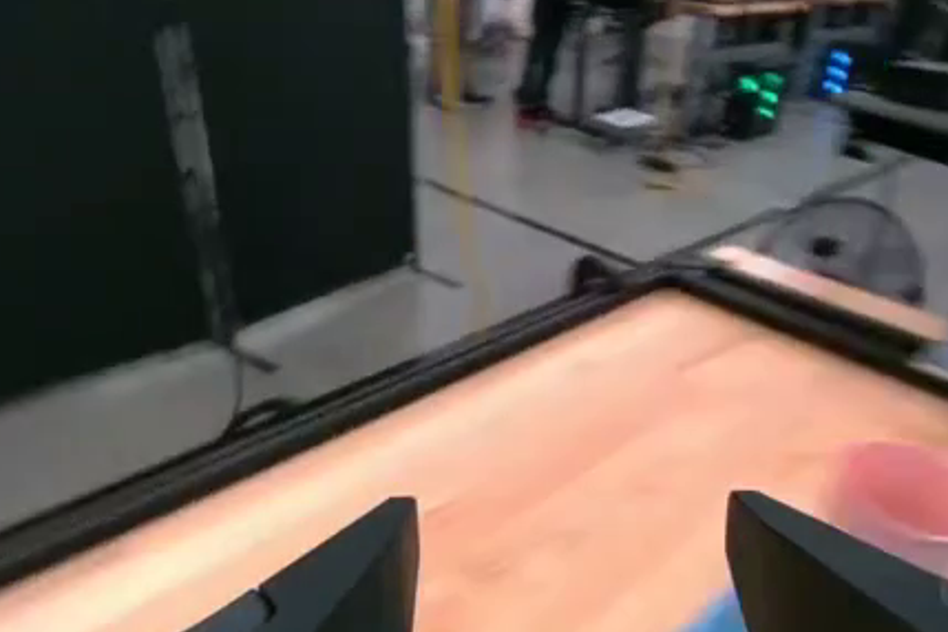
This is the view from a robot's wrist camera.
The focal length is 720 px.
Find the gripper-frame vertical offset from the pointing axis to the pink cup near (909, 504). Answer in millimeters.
down by 157 mm
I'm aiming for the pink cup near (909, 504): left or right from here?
right
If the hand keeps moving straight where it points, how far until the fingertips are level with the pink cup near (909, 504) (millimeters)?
approx. 288 mm
